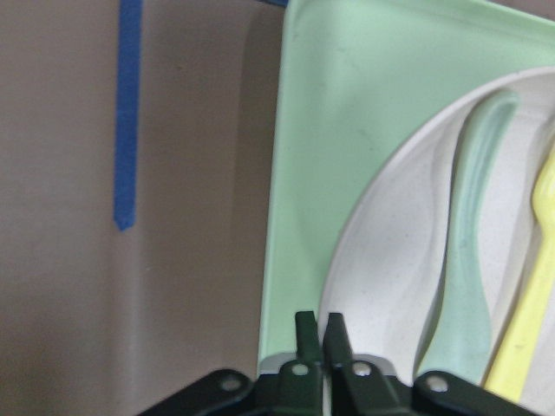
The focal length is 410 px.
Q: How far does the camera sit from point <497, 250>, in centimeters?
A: Approx. 20 cm
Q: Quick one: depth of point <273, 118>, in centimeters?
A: Approx. 23 cm
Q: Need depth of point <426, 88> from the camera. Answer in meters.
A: Approx. 0.26 m
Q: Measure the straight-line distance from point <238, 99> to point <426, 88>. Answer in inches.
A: Approx. 5 in
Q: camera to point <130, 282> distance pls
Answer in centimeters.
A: Approx. 22 cm
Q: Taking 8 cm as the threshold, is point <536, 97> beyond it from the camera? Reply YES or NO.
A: YES
